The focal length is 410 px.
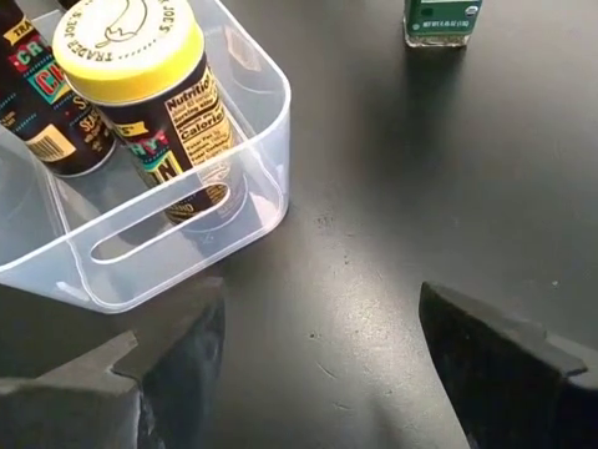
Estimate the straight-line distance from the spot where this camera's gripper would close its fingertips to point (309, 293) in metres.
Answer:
0.098

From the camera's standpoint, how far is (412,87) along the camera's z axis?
26.7cm

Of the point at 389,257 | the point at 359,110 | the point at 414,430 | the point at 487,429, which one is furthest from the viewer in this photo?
the point at 359,110

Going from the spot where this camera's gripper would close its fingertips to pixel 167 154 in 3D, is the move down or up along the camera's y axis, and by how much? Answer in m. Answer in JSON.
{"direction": "up", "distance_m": 0.049}

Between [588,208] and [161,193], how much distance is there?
0.216 meters

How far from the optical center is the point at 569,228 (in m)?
0.212

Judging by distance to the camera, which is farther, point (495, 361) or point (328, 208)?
point (328, 208)

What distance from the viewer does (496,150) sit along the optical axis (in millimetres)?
239

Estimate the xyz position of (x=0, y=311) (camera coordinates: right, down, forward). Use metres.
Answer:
(-0.164, 0.048, 0.215)

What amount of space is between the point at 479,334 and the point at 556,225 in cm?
16.8

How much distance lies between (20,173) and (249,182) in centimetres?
14.8

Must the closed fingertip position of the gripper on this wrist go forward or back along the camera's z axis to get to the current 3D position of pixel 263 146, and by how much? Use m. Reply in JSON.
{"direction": "forward", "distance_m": 0.041}

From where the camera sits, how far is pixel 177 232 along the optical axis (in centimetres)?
17.0

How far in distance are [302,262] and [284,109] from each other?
0.293 ft

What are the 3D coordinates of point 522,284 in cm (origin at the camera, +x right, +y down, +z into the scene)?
(11.0, 3.0, 20.0)

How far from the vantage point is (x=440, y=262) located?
20.9cm

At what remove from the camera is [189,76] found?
14.4cm

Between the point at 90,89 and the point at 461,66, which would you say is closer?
the point at 90,89

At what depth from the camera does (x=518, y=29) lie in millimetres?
286

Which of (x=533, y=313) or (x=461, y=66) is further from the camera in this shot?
(x=461, y=66)

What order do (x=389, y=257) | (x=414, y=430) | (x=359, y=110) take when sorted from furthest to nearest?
(x=359, y=110) > (x=389, y=257) > (x=414, y=430)

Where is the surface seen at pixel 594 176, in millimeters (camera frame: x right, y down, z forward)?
(163, -27, 225)

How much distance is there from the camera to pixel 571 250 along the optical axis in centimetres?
20.6

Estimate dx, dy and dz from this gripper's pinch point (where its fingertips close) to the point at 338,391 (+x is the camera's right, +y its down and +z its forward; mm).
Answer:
(10, 57, 74)

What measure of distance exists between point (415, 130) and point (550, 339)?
0.644ft

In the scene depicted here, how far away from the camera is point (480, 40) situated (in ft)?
0.930

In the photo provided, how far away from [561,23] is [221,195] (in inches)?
10.85
